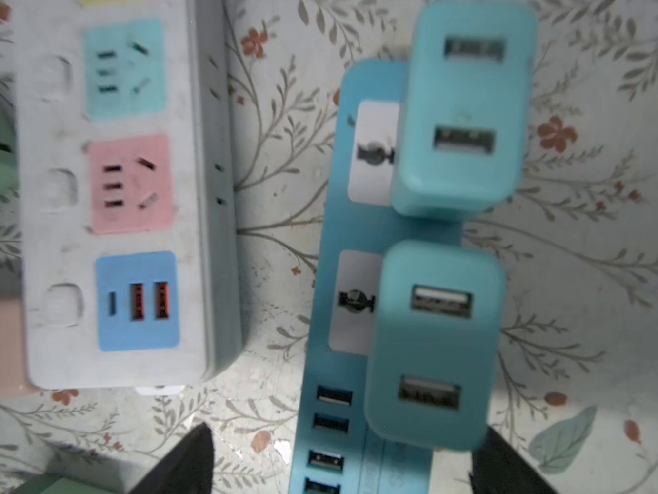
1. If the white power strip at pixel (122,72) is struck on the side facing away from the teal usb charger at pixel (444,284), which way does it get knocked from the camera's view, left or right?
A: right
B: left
A
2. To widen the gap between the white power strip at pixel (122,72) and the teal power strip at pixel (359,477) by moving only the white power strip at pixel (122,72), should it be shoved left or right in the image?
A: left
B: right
A
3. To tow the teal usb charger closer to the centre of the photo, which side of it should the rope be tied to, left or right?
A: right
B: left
B
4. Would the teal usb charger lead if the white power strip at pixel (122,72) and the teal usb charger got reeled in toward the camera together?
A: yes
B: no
A
